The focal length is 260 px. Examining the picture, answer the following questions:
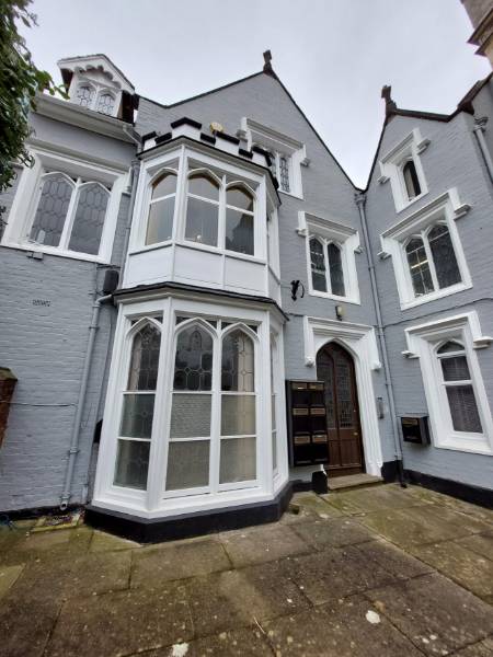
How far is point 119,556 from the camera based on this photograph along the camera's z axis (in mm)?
3332

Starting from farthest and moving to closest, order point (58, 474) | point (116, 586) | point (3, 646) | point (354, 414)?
point (354, 414) > point (58, 474) > point (116, 586) > point (3, 646)

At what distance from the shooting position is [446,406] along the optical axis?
19.9 feet

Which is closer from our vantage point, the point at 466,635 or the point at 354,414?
the point at 466,635

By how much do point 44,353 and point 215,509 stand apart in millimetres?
3878

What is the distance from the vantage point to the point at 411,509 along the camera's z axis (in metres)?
4.87

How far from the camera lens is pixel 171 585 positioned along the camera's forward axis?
2848 mm

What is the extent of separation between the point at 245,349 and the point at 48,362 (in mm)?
3468

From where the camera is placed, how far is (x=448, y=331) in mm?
6000

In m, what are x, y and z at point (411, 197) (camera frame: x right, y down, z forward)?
(4.77, -3.79, 7.66)

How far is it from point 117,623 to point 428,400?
6.70m

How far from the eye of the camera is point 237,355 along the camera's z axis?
5.00m

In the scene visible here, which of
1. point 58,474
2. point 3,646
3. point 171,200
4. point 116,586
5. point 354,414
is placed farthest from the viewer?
point 354,414

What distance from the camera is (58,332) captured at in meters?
4.78

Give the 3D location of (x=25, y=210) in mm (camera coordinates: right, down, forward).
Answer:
(-4326, -2308, 5191)

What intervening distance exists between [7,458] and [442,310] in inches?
351

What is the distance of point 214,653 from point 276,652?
0.50m

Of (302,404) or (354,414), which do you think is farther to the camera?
(354,414)

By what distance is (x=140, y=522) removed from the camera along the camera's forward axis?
3.69 metres

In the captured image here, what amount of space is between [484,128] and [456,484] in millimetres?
7897

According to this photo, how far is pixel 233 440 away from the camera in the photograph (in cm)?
459

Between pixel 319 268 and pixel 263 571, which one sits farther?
pixel 319 268

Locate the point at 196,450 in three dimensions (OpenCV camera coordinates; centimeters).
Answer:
(-81, 198, 429)
